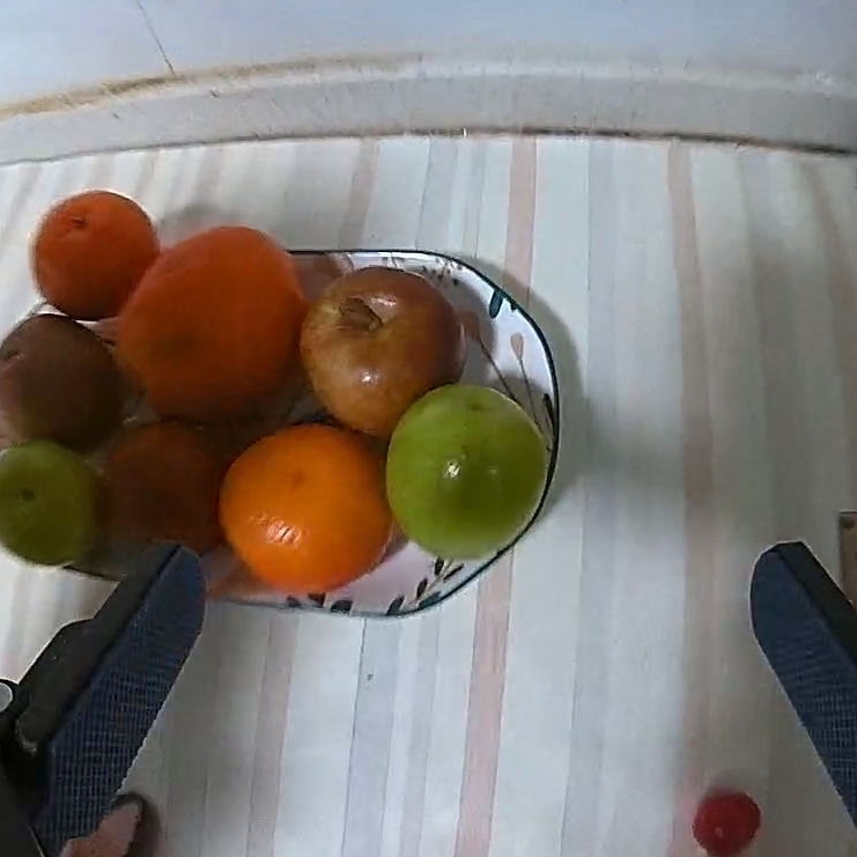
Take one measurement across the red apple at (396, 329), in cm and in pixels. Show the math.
Real span ~ 5.9 cm
Edge pixels: (316, 395), (440, 293)
Apparent span = sqrt((440 - 316)**2 + (395 - 293)**2) = 161 px
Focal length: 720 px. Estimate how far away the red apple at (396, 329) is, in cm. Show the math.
Distance = focal length * real span / apparent span = 720 * 5.9 / 161 = 26.4 cm
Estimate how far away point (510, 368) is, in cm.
29.6
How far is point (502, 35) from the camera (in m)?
0.33
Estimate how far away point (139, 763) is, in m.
0.25
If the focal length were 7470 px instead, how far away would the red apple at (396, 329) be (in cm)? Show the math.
Distance = focal length * real span / apparent span = 7470 * 5.9 / 161 = 273.7 cm
